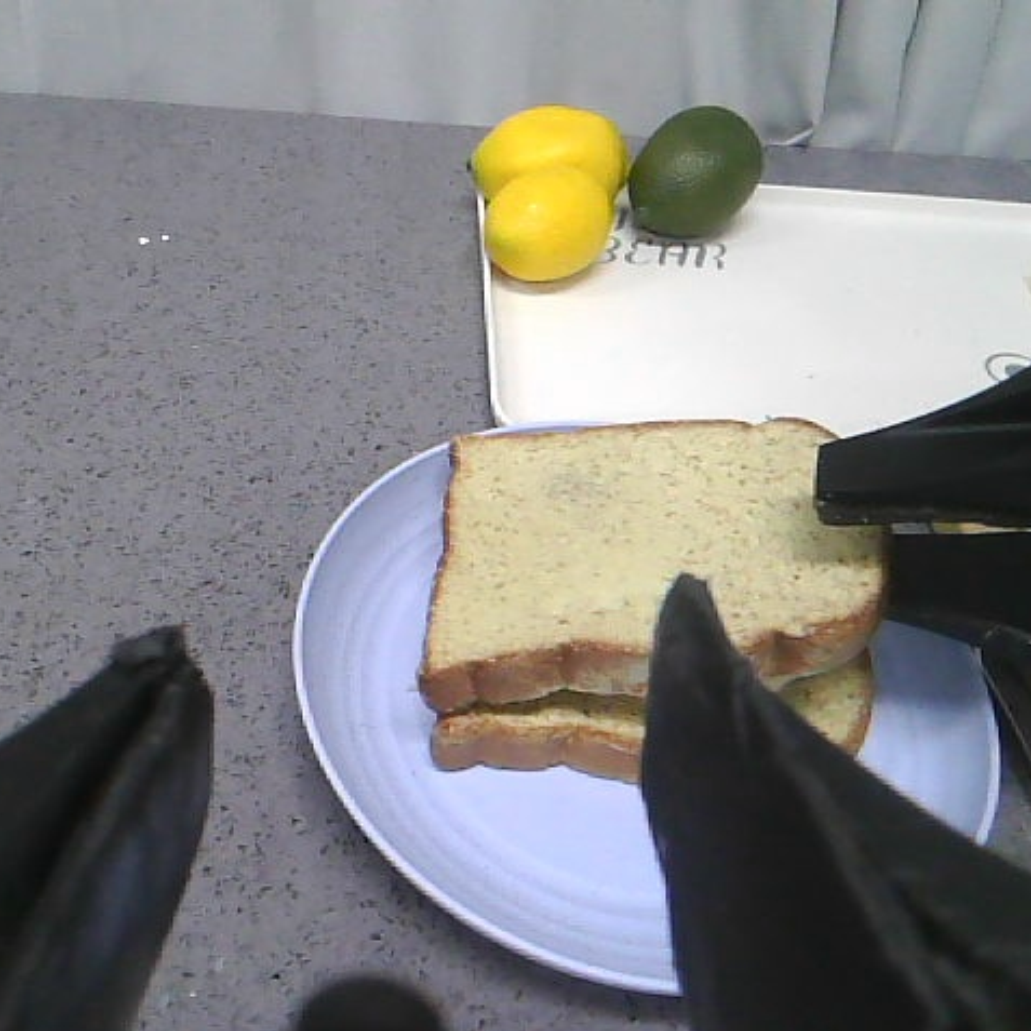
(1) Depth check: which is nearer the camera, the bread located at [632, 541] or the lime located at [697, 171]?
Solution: The bread is nearer the lens.
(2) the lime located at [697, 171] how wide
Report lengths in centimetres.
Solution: 7.8 centimetres
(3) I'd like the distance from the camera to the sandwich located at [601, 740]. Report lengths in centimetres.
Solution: 32.7 centimetres.
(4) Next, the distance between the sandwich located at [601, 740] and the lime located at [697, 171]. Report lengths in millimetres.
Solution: Close to 360 millimetres.
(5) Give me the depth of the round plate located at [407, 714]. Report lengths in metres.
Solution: Somewhere near 0.344 metres.
